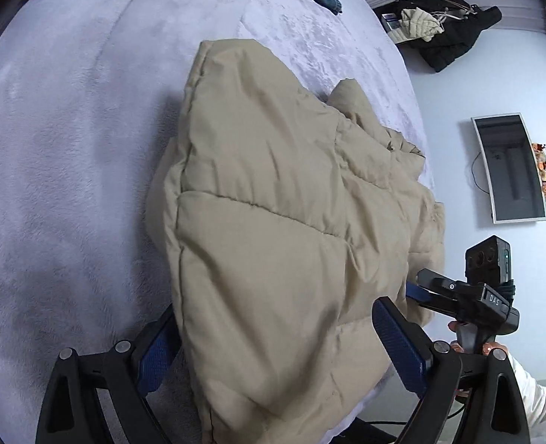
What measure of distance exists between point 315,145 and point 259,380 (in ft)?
0.41

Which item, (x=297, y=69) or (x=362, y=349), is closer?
(x=362, y=349)

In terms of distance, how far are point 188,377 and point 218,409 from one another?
0.06 metres

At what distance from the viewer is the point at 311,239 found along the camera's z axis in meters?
0.11

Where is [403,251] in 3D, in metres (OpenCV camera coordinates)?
(0.118, 0.026, 0.186)

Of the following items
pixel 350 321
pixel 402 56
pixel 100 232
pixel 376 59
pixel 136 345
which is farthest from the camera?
pixel 402 56

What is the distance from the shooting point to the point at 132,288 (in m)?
0.11

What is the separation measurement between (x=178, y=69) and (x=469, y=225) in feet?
5.67

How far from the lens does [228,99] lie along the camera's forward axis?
8.8 centimetres

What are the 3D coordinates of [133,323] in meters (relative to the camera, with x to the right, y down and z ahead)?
(-0.078, 0.055, 0.103)

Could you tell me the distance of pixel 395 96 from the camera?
1.965ft

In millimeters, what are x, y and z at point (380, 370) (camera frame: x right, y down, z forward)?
(101, 140, 169)

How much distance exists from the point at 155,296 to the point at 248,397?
74 mm

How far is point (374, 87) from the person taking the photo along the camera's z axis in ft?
1.41

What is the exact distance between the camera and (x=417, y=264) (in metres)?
0.27

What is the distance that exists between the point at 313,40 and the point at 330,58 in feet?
0.15

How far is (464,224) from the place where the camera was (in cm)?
117.5

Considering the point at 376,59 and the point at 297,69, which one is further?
the point at 376,59

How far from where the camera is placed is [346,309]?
13.8 centimetres

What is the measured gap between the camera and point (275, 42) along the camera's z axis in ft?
0.74

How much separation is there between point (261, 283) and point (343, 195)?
0.08m

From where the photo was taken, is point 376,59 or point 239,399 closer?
point 239,399

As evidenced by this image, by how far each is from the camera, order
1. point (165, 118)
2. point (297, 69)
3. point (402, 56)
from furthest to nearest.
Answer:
1. point (402, 56)
2. point (297, 69)
3. point (165, 118)
